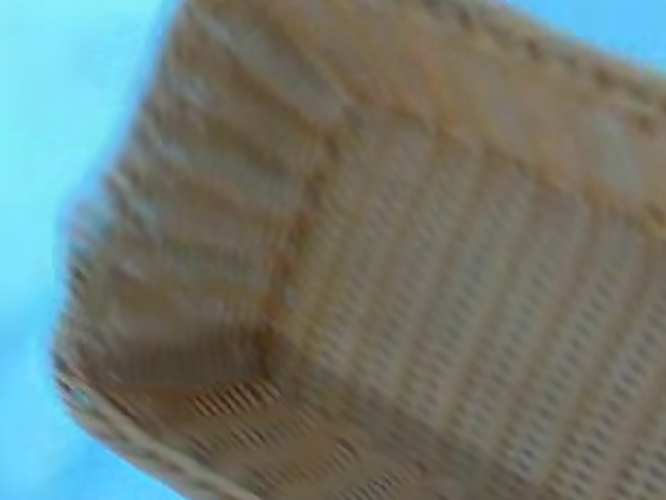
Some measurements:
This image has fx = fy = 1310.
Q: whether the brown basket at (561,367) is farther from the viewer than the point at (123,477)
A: No
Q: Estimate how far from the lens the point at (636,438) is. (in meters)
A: 0.530 meters
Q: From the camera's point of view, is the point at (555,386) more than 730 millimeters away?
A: No
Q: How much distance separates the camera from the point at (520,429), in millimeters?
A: 549 millimeters
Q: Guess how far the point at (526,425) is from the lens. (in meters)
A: 0.548 meters
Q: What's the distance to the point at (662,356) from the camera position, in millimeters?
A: 530 millimeters
